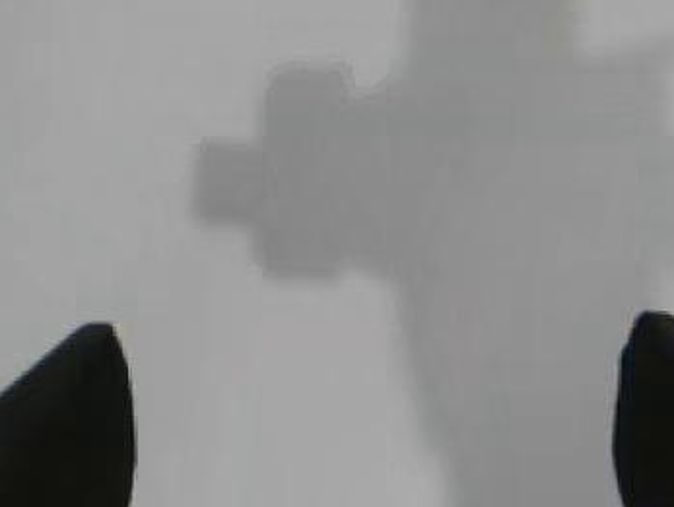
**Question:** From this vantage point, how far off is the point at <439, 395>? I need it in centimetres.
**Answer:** about 23.4 cm

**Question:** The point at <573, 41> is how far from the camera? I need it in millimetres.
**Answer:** about 222 mm

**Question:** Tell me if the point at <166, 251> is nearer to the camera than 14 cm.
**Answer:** nope

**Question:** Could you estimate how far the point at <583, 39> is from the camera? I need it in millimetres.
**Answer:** about 222 mm

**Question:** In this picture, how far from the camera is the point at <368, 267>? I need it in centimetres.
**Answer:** about 23.0 cm

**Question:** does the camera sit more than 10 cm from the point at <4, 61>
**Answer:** yep

